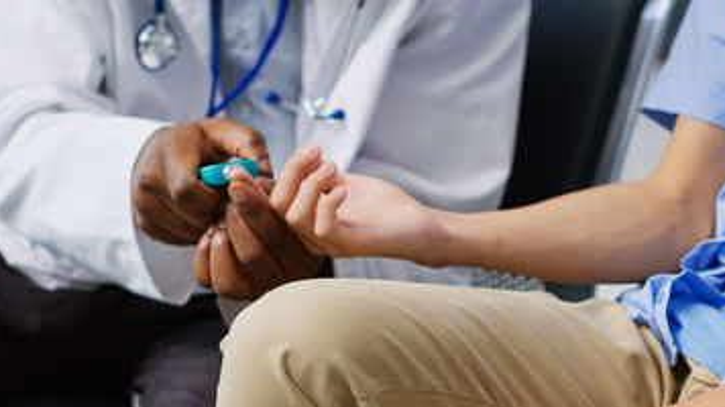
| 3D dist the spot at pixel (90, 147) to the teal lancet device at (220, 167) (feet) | 0.7 |
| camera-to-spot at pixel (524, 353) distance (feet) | 3.6 |
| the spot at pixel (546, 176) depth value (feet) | 5.1 |
